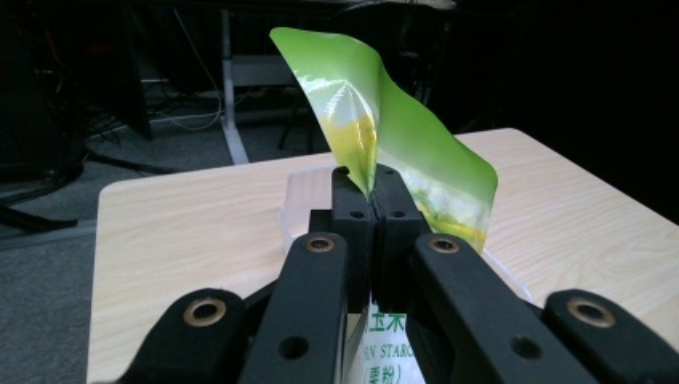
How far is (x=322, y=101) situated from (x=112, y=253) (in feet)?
1.190

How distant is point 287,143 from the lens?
1.785 metres

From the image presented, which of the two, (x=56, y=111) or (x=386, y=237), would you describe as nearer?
(x=386, y=237)

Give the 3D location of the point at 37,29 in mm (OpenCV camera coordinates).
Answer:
(-1249, -673, 1433)

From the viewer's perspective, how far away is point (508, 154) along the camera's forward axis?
0.674 metres

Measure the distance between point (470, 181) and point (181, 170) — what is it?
60.55 inches

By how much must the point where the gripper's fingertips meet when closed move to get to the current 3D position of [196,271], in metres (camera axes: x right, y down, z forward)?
(-0.160, 0.078, 0.251)

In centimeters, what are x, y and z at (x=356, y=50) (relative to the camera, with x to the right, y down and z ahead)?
(0.6, -4.8, 11.9)

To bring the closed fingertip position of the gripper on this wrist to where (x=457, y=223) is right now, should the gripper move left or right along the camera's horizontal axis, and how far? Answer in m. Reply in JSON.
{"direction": "right", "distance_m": 0.037}

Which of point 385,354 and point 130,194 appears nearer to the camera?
point 385,354

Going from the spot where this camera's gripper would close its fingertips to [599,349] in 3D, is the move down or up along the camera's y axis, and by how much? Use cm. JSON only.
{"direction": "down", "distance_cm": 1.7}

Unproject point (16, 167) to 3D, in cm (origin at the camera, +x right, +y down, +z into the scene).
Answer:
(-113.1, -8.5, 121.1)

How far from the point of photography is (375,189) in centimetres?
9.8

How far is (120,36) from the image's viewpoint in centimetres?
119.4

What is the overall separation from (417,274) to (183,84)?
83.23 inches

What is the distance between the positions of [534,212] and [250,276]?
431 millimetres

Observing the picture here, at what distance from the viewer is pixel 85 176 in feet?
4.510

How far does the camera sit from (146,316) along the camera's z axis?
318mm

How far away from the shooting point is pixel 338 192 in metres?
0.096

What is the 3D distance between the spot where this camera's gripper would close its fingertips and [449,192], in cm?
4.3

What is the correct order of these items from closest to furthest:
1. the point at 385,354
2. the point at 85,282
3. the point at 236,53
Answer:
the point at 385,354 → the point at 85,282 → the point at 236,53

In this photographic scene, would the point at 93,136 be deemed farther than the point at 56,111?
Yes

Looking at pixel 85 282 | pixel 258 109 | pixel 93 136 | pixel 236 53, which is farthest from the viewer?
pixel 258 109

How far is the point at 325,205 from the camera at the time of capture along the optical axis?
0.413 meters

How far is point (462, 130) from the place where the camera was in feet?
5.388

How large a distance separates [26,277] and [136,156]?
66.4 cm

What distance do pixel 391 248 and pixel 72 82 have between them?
204.3cm
